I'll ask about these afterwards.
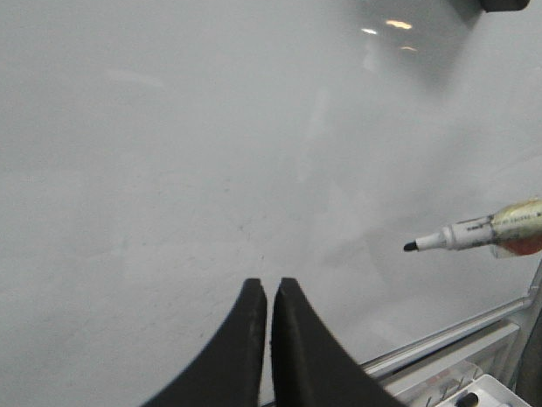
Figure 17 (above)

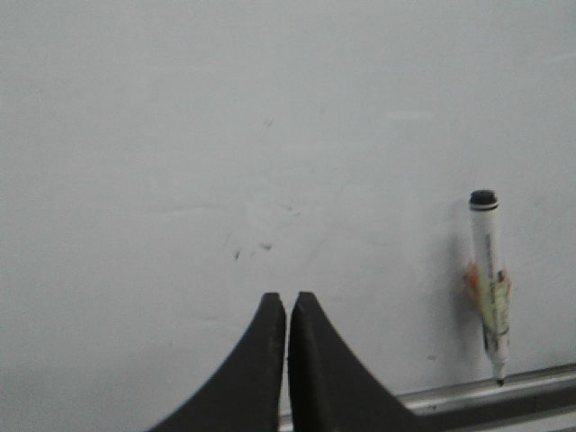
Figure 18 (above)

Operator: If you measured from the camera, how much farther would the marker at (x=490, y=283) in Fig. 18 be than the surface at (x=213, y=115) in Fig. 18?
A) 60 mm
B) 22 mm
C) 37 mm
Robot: C) 37 mm
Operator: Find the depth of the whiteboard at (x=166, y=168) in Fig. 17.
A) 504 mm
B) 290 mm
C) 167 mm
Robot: C) 167 mm
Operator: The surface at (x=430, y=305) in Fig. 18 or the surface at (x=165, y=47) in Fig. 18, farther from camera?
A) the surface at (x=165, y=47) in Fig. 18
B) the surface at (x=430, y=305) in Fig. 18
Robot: B) the surface at (x=430, y=305) in Fig. 18
